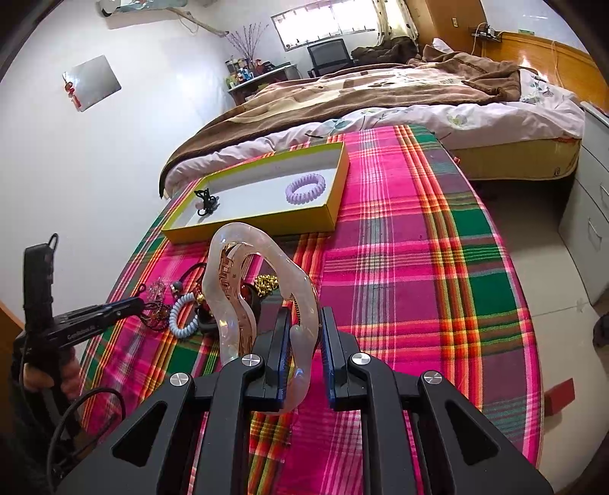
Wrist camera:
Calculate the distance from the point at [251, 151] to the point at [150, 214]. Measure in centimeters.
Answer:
111.7 cm
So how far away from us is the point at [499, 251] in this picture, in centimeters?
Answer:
15.0 cm
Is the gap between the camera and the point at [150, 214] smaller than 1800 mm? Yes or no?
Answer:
yes
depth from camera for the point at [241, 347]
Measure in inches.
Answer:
4.1 in
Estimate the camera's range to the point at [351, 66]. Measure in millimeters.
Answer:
1860 mm
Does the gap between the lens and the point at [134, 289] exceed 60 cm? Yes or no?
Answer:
no
